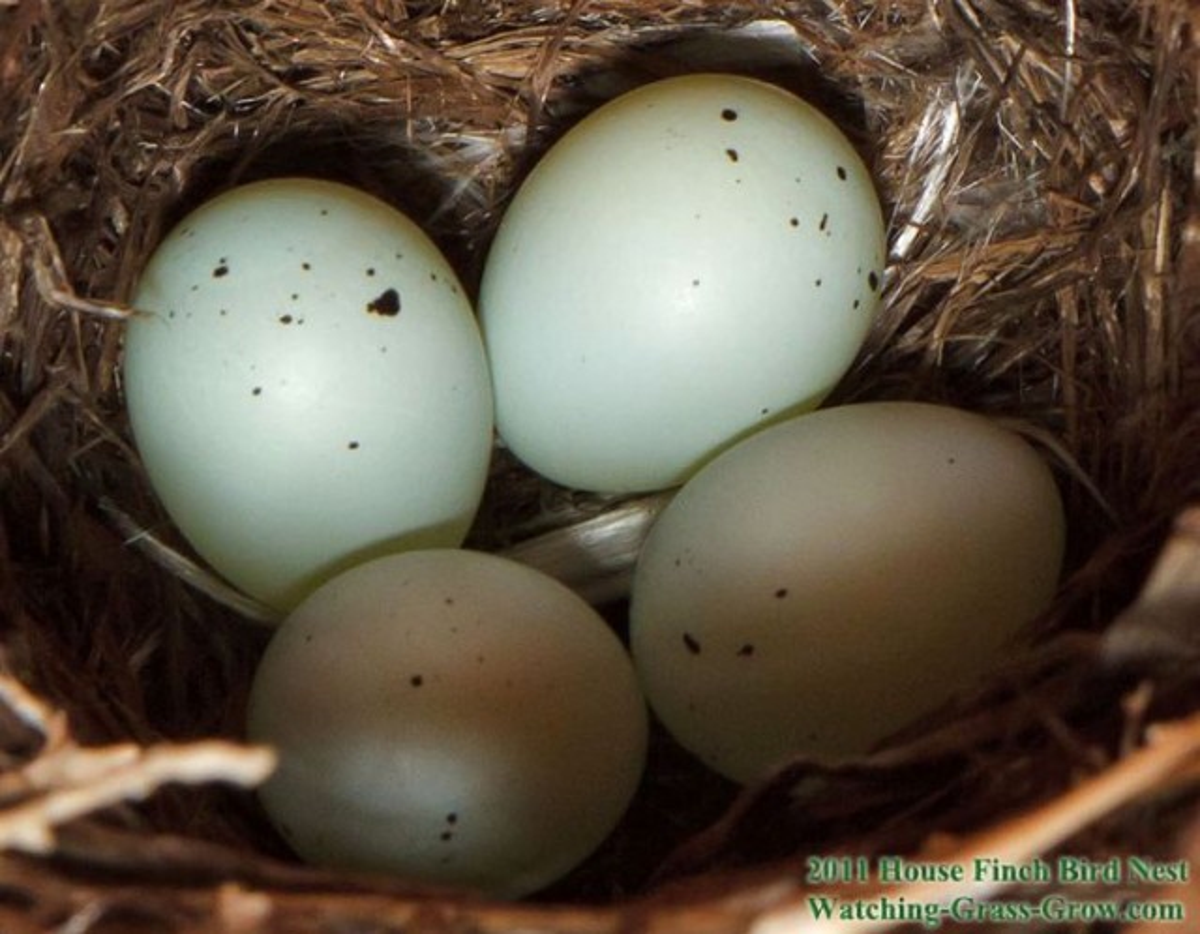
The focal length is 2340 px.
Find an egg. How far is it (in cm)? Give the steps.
Pixel: (308, 385)
Opposite edges: (259, 182), (345, 565)
Span in pixels = √((345 − 259)² + (565 − 182)²) = 393 px
Actual span ≈ 1.5 cm
Depth = focal length × actual span / span in pixels = 2340 × 1.5 / 393 = 8.9 cm
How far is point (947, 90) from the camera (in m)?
0.099
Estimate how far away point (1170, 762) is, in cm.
6.8
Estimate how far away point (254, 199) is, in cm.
9.1
